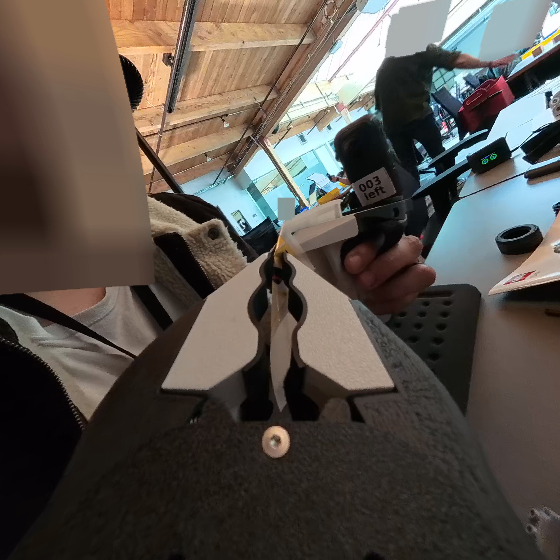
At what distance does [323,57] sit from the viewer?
13.700ft

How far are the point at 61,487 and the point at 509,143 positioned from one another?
1.09m

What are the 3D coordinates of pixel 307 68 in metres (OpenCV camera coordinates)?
(0.526, -3.998, 4.439)

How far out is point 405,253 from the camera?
0.18 meters

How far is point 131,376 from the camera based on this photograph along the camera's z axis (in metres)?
0.07

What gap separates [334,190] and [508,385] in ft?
11.68

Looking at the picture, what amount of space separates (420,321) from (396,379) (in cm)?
26.0

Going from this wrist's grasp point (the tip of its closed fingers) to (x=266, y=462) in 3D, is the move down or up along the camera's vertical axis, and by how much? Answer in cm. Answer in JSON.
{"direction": "down", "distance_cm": 5.1}

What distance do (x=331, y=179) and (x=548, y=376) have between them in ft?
13.30

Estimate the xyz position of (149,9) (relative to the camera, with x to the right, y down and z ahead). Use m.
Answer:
(-1.385, -2.874, 2.499)

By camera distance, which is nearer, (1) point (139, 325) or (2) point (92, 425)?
(2) point (92, 425)

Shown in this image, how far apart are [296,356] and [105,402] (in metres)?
0.05

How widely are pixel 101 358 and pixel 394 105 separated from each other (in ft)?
9.18

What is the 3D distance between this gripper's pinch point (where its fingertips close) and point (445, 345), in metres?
0.21

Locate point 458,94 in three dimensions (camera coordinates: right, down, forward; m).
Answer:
(2.907, -3.031, 3.836)

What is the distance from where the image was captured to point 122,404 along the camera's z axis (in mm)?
60

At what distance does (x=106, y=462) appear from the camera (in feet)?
0.16

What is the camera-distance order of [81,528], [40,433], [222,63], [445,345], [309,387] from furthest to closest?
[222,63]
[445,345]
[40,433]
[309,387]
[81,528]

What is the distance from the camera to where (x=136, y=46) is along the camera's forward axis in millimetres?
2461

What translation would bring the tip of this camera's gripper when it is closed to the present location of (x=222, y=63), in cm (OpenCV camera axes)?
(-89.9, -339.1, 353.8)

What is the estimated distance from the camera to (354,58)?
4.88 meters

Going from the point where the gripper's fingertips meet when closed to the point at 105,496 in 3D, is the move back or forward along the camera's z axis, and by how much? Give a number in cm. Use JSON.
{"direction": "back", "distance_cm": 11.0}

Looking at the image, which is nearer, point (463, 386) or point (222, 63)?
point (463, 386)

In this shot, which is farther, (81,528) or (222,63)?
(222,63)

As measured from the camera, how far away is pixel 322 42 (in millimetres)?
4052

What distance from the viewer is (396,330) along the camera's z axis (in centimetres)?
29.3

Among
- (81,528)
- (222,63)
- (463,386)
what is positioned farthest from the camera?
(222,63)
